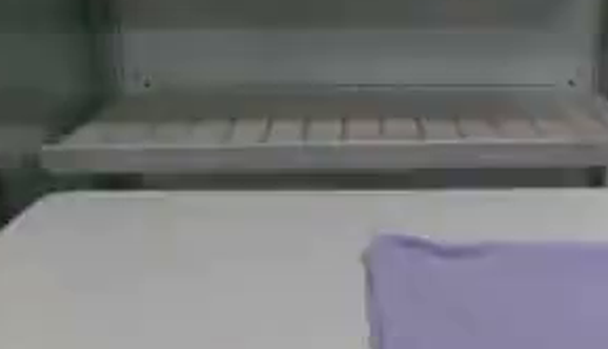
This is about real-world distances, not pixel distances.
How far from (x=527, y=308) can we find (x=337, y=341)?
0.383 ft

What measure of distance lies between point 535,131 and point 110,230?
70.9 cm

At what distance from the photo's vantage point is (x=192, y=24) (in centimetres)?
132.0

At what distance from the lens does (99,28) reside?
51.60 inches

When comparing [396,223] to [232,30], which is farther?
[232,30]

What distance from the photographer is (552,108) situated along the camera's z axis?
3.830ft

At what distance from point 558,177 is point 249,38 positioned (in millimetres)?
629

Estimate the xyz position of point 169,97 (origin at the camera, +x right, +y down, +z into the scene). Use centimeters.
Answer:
(-23.6, -13.3, 129.9)

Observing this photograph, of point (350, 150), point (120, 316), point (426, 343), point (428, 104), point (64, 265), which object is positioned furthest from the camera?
point (428, 104)

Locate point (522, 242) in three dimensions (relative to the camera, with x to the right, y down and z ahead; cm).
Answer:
(15.5, 4.8, 47.7)

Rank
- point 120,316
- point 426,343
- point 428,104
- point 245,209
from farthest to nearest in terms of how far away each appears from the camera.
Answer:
point 428,104 > point 245,209 > point 120,316 > point 426,343

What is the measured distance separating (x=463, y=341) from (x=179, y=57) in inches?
41.91

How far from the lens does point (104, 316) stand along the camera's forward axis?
0.415m

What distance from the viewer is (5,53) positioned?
3.191 feet

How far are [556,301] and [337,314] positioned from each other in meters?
0.133

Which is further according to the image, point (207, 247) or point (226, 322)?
point (207, 247)

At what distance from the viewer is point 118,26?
4.360 ft

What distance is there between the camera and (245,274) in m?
0.460

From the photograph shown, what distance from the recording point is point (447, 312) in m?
0.397

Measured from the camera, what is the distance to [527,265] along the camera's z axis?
1.470 feet

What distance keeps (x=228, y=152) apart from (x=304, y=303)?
1.996 feet

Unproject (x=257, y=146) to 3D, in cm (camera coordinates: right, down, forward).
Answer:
(-6.3, -3.8, 100.7)

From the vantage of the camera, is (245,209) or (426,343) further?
(245,209)
